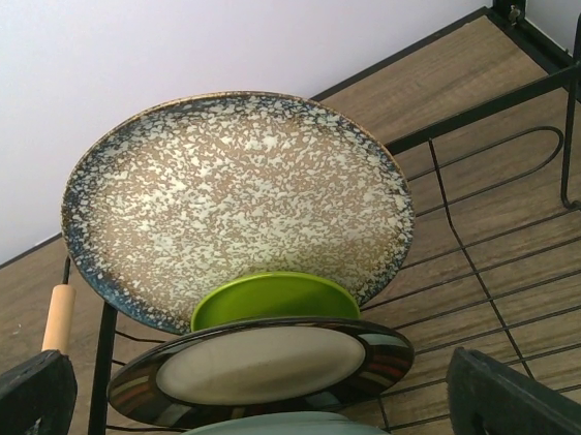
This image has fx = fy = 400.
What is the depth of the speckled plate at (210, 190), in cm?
29.2
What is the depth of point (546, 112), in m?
0.42
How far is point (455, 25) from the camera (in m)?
0.56
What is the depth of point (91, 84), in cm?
56.2
